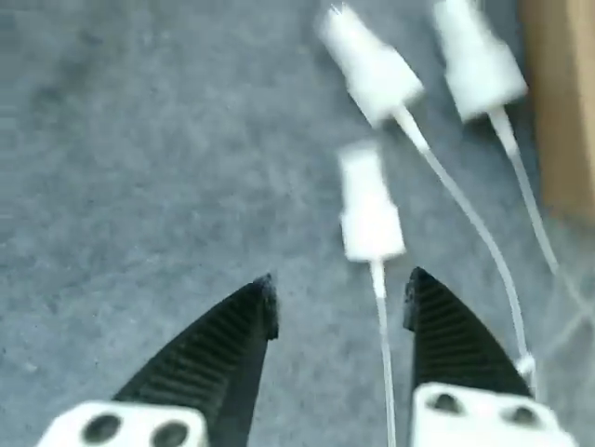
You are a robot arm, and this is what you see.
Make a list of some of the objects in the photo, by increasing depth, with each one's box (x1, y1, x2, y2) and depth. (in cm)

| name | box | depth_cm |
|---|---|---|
| brown cardboard box | [520, 0, 595, 222] | 11.6 |
| white cable connector | [434, 0, 595, 324] | 13.8 |
| white cable connector | [320, 5, 423, 128] | 14.3 |
| white cable connector | [339, 142, 405, 447] | 15.4 |

